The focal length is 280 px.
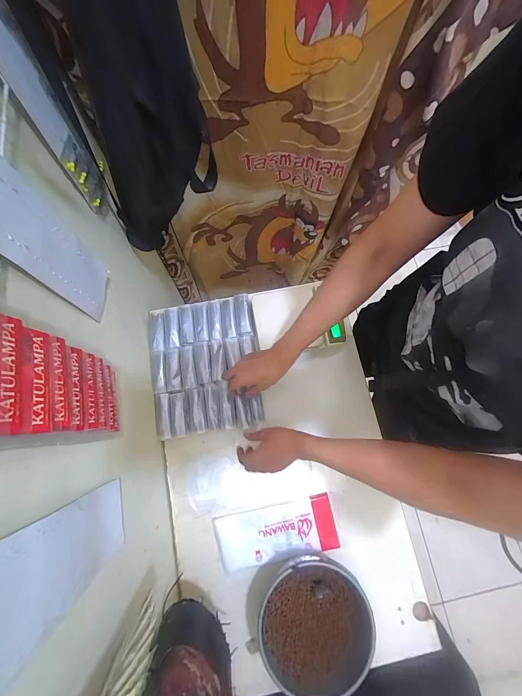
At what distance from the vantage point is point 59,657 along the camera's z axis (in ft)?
1.027

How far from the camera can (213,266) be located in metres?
1.102

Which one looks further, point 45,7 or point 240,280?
point 240,280

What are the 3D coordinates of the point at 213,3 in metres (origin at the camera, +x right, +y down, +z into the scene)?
(-0.073, -0.531, 0.429)

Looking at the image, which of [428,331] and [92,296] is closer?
[428,331]

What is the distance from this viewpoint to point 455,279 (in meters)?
0.293

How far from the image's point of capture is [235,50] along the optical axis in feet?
1.588

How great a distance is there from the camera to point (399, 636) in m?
0.566

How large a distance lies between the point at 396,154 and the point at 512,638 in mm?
1740

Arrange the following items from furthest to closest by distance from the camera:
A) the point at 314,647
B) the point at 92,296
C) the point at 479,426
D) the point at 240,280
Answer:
the point at 240,280 > the point at 314,647 > the point at 92,296 > the point at 479,426

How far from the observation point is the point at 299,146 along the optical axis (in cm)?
65.8

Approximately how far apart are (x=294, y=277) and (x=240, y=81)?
0.762m

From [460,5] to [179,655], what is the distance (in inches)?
39.48

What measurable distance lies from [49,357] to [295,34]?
2.064 feet

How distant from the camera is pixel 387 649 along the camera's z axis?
555 millimetres

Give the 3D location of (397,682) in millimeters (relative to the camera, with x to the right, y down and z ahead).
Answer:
(265, 646, 538)

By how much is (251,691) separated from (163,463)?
17.86 inches

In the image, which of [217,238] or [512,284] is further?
[217,238]

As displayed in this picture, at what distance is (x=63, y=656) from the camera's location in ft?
1.041

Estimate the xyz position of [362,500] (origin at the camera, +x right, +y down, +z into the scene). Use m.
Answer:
(0.221, 0.334, 0.609)

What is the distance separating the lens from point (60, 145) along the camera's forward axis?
0.411 m

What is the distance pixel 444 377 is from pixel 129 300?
3.296 feet

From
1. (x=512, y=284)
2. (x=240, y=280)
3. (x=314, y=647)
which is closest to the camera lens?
(x=512, y=284)
